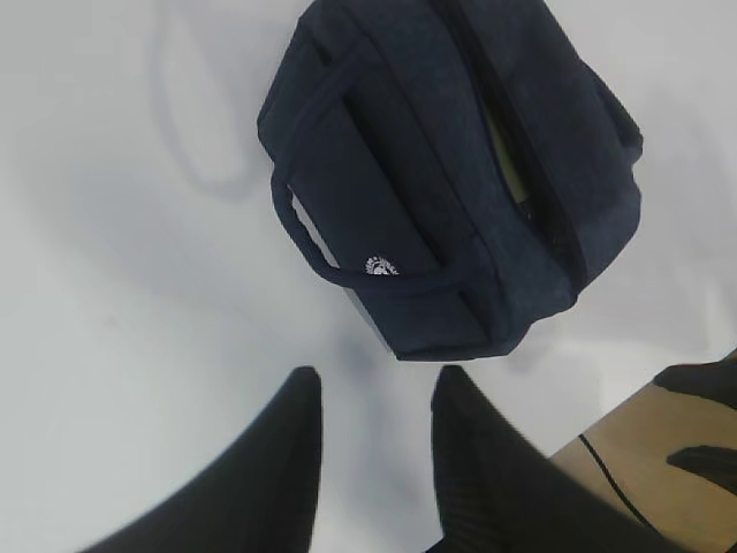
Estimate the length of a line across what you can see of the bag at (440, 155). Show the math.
True size: about 19.5 cm
Opposite edges: (306, 258), (575, 52)
Apparent size = sqrt((575 - 306)^2 + (258 - 52)^2) = 339 px
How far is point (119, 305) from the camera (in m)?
0.40
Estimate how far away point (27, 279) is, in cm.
38.9
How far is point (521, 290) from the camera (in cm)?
29.3
